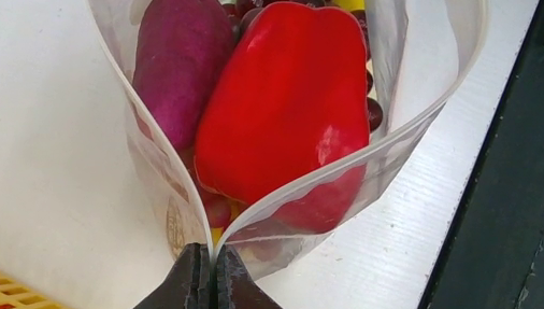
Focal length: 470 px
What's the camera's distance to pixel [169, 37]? I'd say 7.6 in.
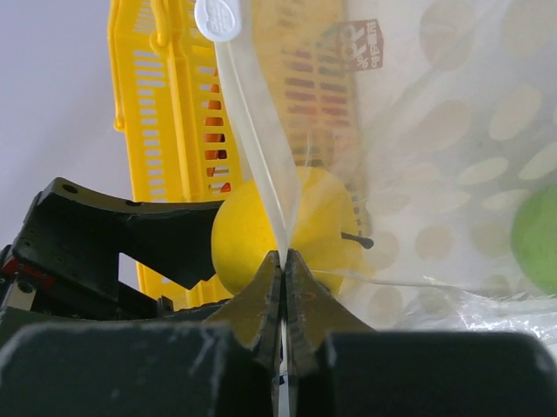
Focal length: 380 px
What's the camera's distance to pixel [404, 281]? I'd say 12.2 in.
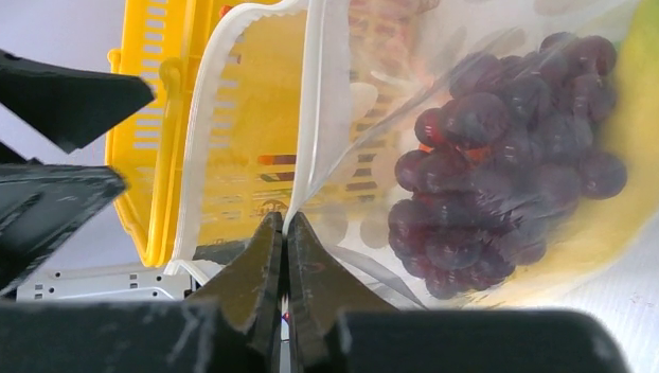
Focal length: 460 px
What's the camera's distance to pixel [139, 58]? I'd say 21.9 in.
